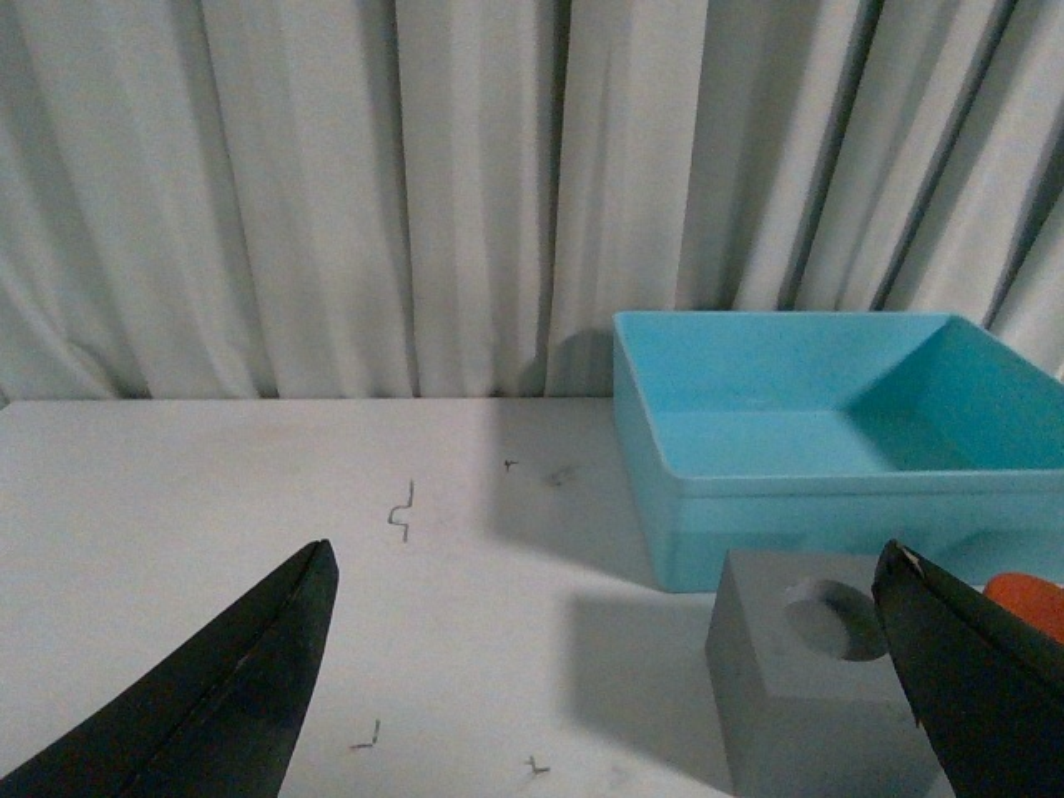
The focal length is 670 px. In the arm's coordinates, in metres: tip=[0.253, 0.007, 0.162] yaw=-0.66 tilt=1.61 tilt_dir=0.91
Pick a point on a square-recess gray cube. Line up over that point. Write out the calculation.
Square-recess gray cube: pixel (818, 722)
Spot straight below the gripper: below the picture
Offset right in the picture ≈ 0.123 m
Offset up in the picture ≈ 0.111 m
Picture right, in the arm's axes = (cos(yaw), sin(yaw)) = (cos(-0.66), sin(-0.66)) = (0.790, -0.613)
Picture up, in the arm's axes = (-sin(yaw), cos(yaw)) = (0.613, 0.790)
Move = offset right × picture right + offset up × picture up = 0.123 × (0.790, -0.613) + 0.111 × (0.613, 0.790) = (0.165, 0.012) m
Target = tip + move = (0.253, 0.007) + (0.165, 0.012) = (0.418, 0.019) m
Length of the move = √(0.165² + 0.012²) = 0.165 m
Lined up already (within 0.02 m)? 0.165 ≥ 0.02, so no
